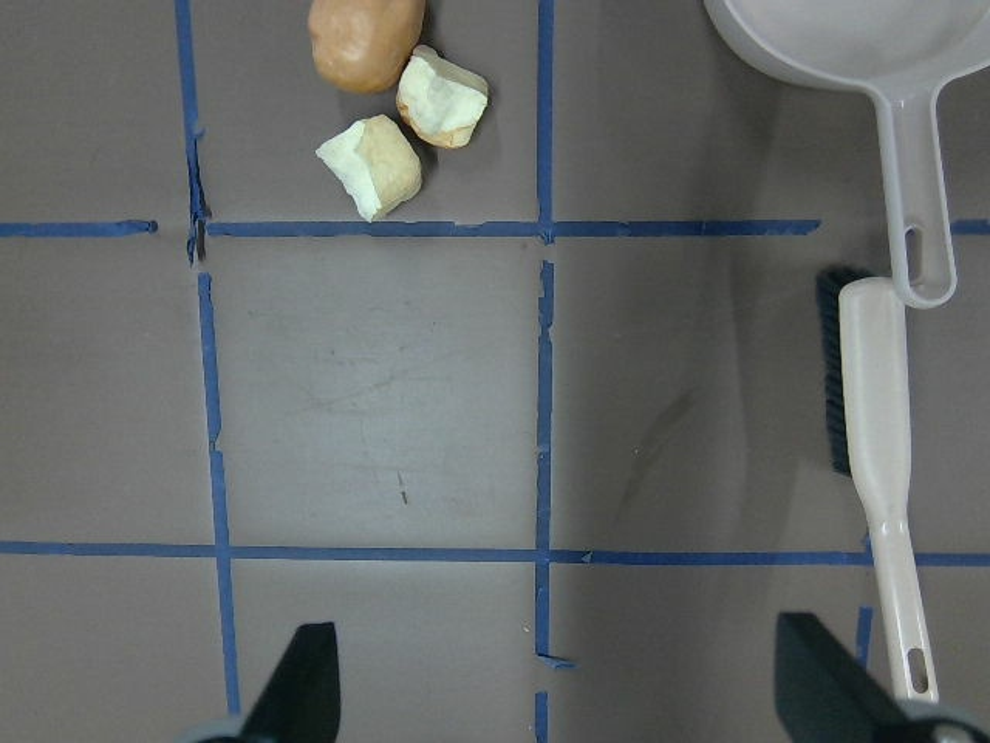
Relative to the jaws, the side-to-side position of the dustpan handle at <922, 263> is 22.9 cm right.
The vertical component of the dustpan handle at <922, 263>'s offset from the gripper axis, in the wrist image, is 9.2 cm up.
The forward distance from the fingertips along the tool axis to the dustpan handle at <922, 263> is 26.5 cm.
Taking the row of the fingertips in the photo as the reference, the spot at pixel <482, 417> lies above it.
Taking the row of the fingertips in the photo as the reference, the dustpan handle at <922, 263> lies above it.
